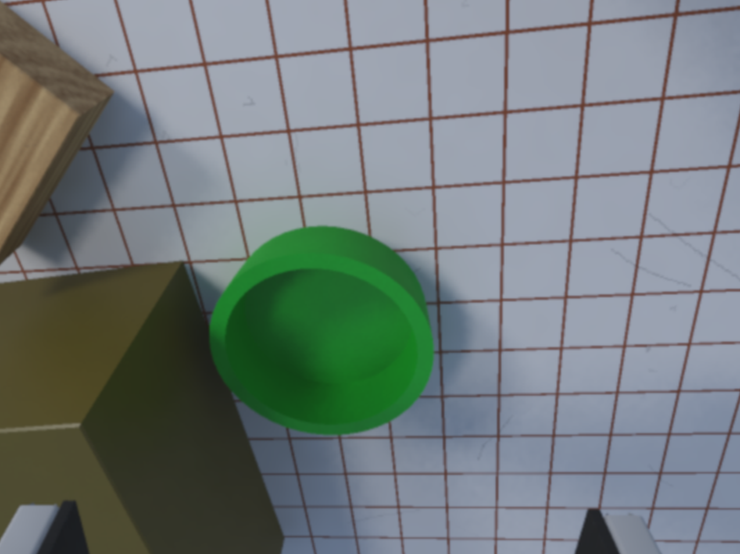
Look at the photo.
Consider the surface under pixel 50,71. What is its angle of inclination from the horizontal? 90°
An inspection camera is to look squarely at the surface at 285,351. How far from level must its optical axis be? 90°
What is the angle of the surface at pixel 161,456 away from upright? 0°
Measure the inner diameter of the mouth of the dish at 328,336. 5.0cm
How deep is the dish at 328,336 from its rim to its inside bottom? 1.6cm
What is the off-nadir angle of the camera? 31°
